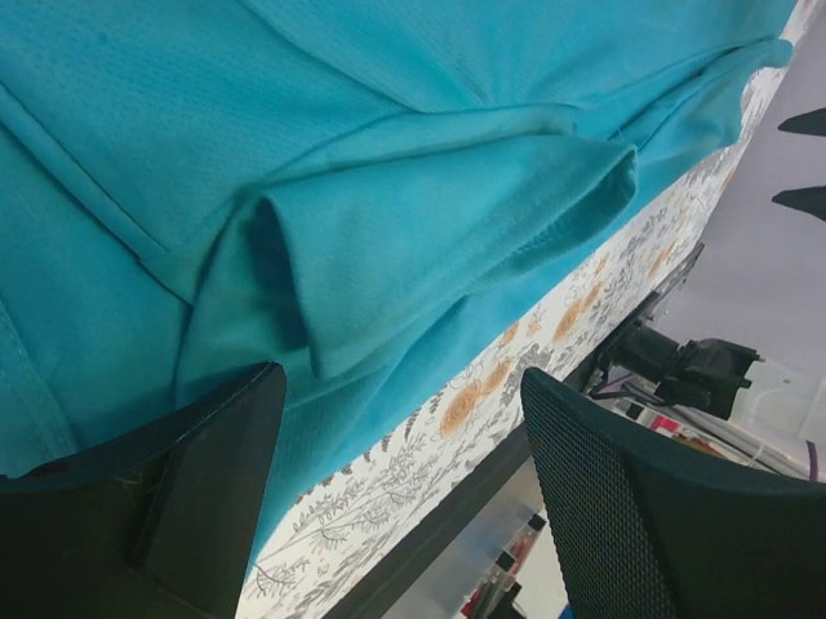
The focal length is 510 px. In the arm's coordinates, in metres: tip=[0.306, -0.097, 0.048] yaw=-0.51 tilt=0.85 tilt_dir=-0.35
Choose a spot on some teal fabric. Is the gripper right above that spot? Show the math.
Teal fabric: at (331, 190)
Spot straight below the gripper: (370, 355)
Gap right in the picture ≈ -0.002 m
Gap up in the picture ≈ 0.054 m
Picture right, in the arm's axes = (cos(yaw), sin(yaw)) = (cos(-0.51), sin(-0.51)) = (0.873, -0.488)
Picture up, in the arm's axes = (-sin(yaw), cos(yaw)) = (0.488, 0.873)
Move = gap right × picture right + gap up × picture up = -0.002 × (0.873, -0.488) + 0.054 × (0.488, 0.873) = (0.025, 0.048) m
New position = tip + move = (0.306, -0.097) + (0.025, 0.048) = (0.331, -0.049) m
Length of the move = √(0.025² + 0.048²) = 0.054 m
Lined up (within 0.02 m)? 0.054 ≥ 0.02, so no
